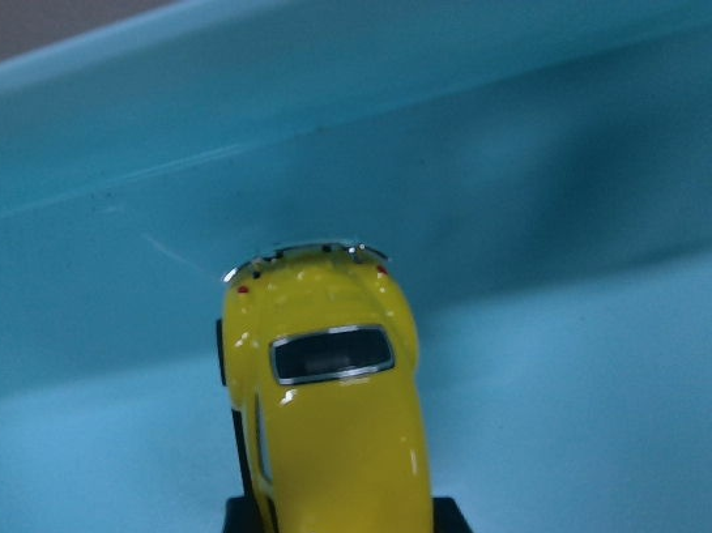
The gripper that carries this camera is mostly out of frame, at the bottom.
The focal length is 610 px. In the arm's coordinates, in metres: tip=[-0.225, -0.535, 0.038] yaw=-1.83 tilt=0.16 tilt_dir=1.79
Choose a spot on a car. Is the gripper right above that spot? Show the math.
Car: pixel (318, 342)
Where the gripper would land: (341, 532)
Offset right in the picture ≈ -0.002 m
Offset up in the picture ≈ 0.056 m
Picture right, in the arm's axes = (cos(yaw), sin(yaw)) = (cos(-1.83), sin(-1.83)) = (-0.256, -0.967)
Picture up, in the arm's axes = (-sin(yaw), cos(yaw)) = (0.967, -0.256)
Move = offset right × picture right + offset up × picture up = -0.002 × (-0.256, -0.967) + 0.056 × (0.967, -0.256) = (0.055, -0.012) m
Target = tip + move = (-0.225, -0.535) + (0.055, -0.012) = (-0.170, -0.547) m
Distance to move = √(0.055² + (-0.012)²) = 0.056 m
Lined up (within 0.02 m)? 0.056 ≥ 0.02, so no
